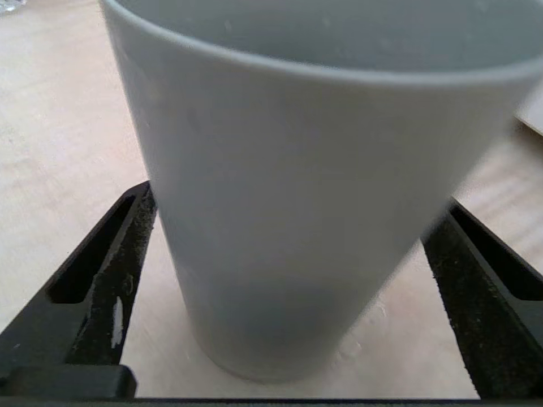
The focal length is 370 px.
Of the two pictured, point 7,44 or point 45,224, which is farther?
point 7,44

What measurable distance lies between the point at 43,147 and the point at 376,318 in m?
0.188

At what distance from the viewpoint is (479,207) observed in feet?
0.627

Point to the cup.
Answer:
(322, 186)

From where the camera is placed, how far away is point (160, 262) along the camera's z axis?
0.147m

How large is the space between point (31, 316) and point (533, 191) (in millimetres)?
234

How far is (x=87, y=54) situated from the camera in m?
0.279

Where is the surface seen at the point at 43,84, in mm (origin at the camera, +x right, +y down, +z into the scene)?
(-156, -81, 241)

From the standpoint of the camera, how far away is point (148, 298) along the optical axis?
13.5 cm

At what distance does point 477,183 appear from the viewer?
0.205 metres

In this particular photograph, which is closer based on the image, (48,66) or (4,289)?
(4,289)

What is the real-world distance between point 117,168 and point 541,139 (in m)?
0.260

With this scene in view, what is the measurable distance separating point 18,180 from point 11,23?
0.228m

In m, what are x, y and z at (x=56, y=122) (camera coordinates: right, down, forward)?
(-0.129, -0.049, 0.211)

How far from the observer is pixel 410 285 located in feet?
0.496

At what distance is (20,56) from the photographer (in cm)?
26.8

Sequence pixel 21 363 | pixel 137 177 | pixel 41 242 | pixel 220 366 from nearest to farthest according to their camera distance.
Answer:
pixel 21 363 → pixel 220 366 → pixel 41 242 → pixel 137 177

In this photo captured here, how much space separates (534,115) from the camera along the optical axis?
23.0 centimetres
